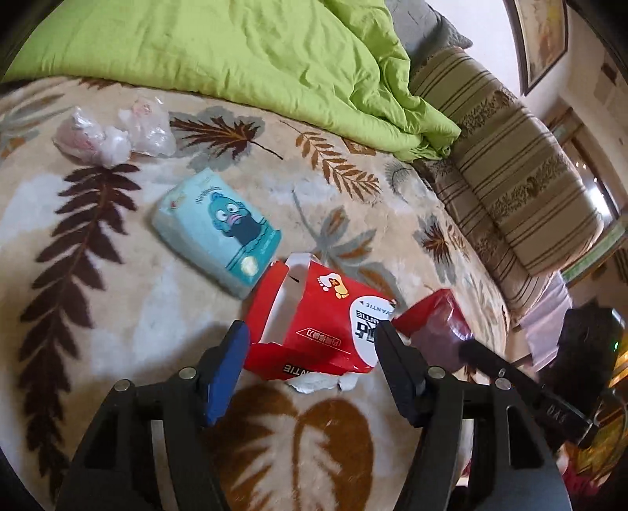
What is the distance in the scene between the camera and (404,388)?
75 millimetres

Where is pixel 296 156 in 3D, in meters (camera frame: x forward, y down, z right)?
(0.271, -0.126, -0.020)

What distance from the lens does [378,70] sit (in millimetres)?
460

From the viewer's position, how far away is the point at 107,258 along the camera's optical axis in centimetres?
9.6

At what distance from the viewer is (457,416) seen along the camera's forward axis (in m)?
0.050

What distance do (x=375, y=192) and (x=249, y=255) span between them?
0.778 ft

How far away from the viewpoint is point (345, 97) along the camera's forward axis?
438 mm

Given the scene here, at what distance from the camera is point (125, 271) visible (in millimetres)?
101

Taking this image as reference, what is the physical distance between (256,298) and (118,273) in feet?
0.265

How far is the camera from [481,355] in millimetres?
131

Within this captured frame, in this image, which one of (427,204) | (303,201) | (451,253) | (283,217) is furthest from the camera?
(427,204)

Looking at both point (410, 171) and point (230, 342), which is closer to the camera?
point (230, 342)

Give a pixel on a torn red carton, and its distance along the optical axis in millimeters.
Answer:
[322, 326], 131 millimeters

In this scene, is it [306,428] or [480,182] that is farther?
[480,182]

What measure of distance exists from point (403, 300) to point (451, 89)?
73.4 centimetres

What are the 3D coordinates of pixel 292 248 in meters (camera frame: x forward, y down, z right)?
(0.186, -0.010, -0.016)

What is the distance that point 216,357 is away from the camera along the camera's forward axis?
8.4 centimetres

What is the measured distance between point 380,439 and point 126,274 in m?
0.189

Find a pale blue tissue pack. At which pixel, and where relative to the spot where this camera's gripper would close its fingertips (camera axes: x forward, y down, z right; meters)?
(218,232), offset (-0.002, -0.052, -0.053)
